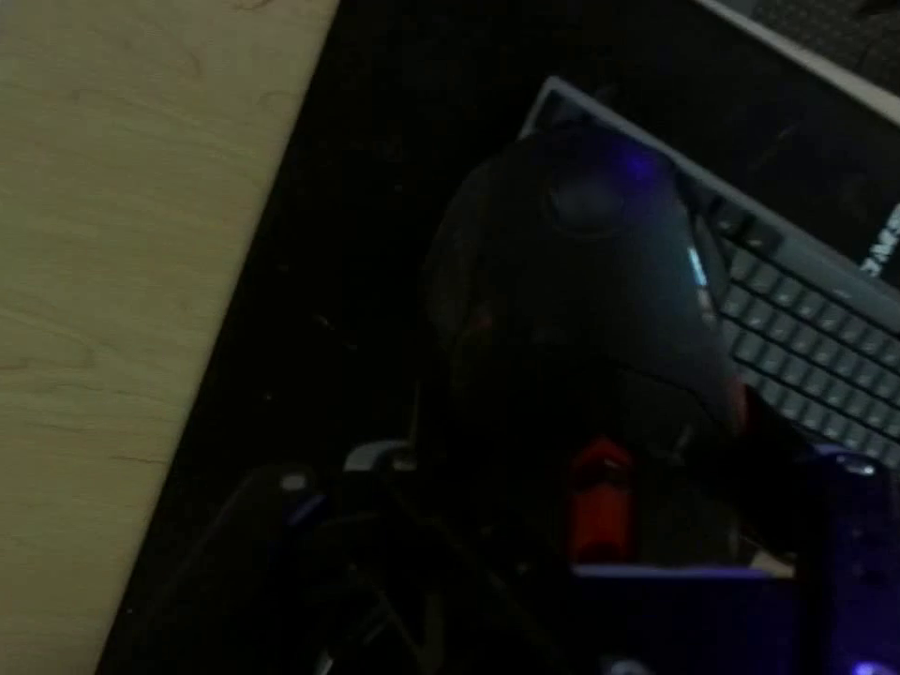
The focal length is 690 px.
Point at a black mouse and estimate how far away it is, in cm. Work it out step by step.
Pixel: (577, 270)
Opposite edges: (550, 130), (597, 437)
Apparent size = √((597 − 550)² + (437 − 130)²) = 311 px
True size ≈ 6.3 cm
Distance = focal length × true size ÷ apparent size = 690 × 6.3 ÷ 311 = 14.0 cm
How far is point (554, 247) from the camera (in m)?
0.130
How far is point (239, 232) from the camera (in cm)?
34.6
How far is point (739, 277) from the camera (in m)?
0.392
